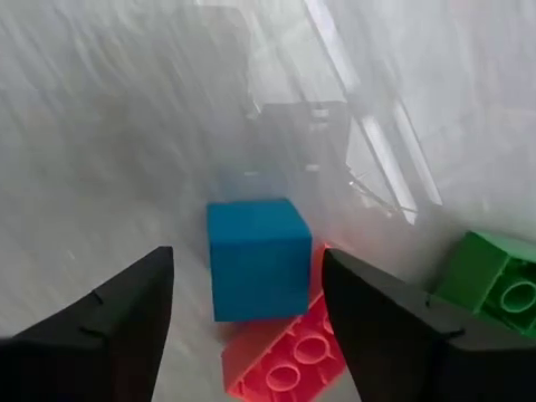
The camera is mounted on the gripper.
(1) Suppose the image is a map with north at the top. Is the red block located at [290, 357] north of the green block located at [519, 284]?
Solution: No
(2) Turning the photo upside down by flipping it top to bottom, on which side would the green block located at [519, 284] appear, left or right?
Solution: Right
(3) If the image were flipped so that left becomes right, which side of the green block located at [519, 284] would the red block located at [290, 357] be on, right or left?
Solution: Right
